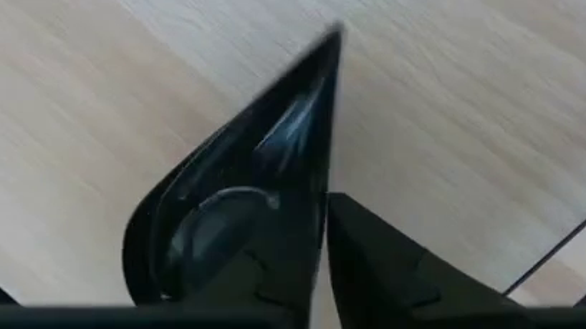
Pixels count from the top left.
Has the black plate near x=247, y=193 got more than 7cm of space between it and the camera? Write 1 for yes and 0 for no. 1
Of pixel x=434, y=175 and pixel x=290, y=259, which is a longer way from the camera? pixel x=434, y=175
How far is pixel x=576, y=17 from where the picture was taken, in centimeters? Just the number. 13.1
